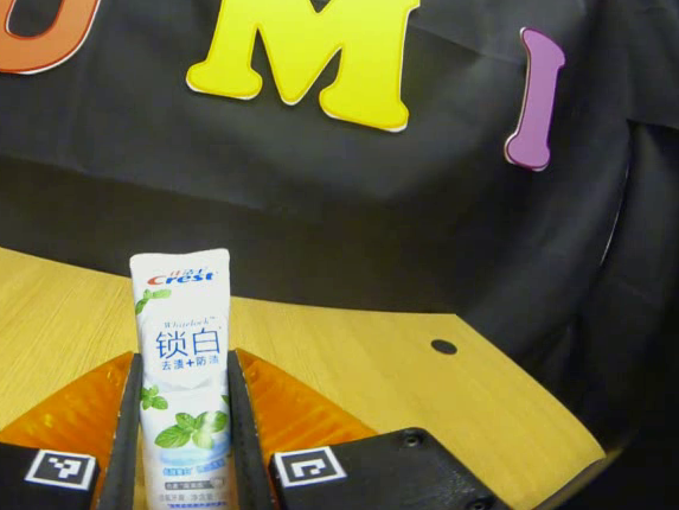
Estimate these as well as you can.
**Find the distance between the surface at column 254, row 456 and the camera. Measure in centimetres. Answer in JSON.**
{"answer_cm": 8.5}

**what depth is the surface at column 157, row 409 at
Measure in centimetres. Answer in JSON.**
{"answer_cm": 11.1}

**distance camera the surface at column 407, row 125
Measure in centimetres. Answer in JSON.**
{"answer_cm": 56.9}

